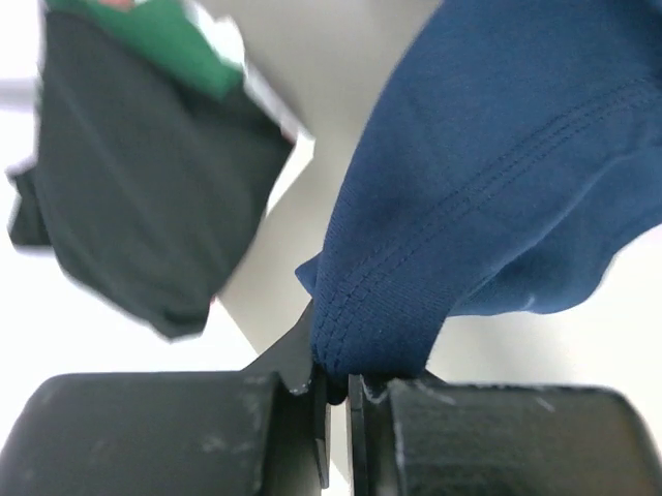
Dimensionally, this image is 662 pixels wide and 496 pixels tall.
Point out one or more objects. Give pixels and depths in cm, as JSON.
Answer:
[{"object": "green shirt", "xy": [171, 35], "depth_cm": 30.5}, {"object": "navy cloth", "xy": [497, 176], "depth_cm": 9.4}]

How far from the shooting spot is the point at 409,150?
97 millimetres

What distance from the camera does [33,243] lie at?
1.288 feet

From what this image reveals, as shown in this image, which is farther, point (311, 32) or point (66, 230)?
point (66, 230)

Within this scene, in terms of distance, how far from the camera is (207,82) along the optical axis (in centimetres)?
29.7

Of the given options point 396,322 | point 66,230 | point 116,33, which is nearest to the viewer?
point 396,322

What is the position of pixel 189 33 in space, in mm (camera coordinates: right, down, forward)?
(-115, -168, 313)

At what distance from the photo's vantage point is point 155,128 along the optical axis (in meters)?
0.279

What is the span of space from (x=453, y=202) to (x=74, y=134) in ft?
1.054

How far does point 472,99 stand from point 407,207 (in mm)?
34

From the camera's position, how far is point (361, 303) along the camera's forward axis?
0.085 metres

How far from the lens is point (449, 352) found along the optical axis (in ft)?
1.181

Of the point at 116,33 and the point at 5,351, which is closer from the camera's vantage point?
the point at 116,33

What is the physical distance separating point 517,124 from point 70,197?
35.7cm

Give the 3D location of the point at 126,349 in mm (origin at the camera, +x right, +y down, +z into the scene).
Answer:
(-230, 111, 441)

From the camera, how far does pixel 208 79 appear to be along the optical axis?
29.8 centimetres

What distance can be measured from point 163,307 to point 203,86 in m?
0.197

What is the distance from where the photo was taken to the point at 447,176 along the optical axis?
0.094 meters
